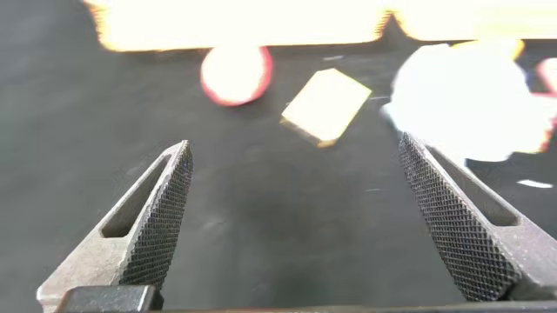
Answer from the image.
Prompt: Determine whether the bar is narrower than 0.2 m.
Response: Yes.

Prompt: I'd like the distance from the camera to the bar. A rough figure will do.
Response: The bar sits about 0.38 m away.

